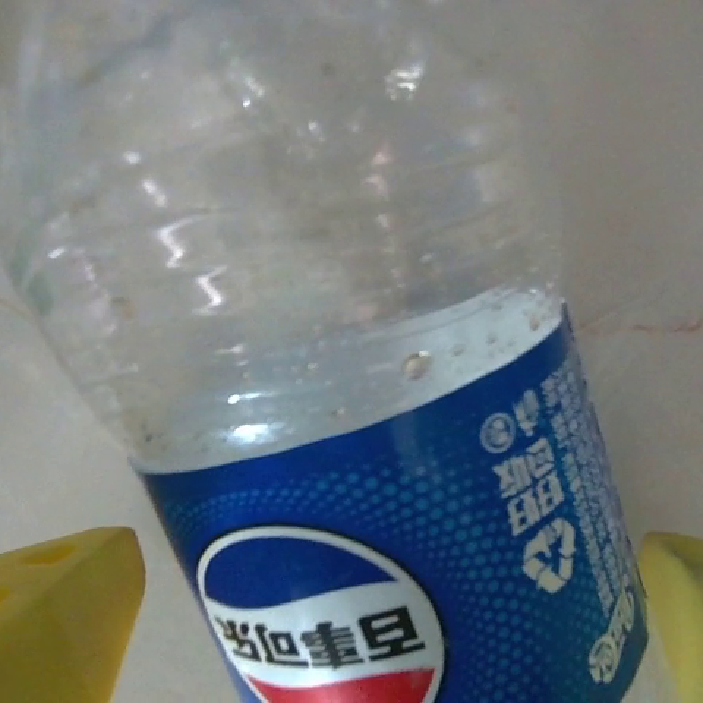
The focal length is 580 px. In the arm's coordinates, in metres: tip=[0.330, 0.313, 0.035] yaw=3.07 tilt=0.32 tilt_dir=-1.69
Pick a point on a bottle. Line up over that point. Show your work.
Bottle: pixel (276, 211)
Going straight down, the gripper lands at: (389, 509)
Offset right in the picture ≈ -0.020 m
Offset up in the picture ≈ 0.057 m
Picture right, in the arm's axes = (cos(yaw), sin(yaw)) = (cos(3.07), sin(3.07)) = (-0.997, 0.072)
Picture up, in the arm's axes = (-sin(yaw), cos(yaw)) = (-0.072, -0.997)
Move = offset right × picture right + offset up × picture up = -0.020 × (-0.997, 0.072) + 0.057 × (-0.072, -0.997) = (0.016, -0.058) m
Goal = tip + move = (0.330, 0.313) + (0.016, -0.058) = (0.346, 0.255) m
Distance to move = √(0.016² + (-0.058)²) = 0.060 m
Lined up to begin with (within 0.02 m)? 0.060 ≥ 0.02, so no
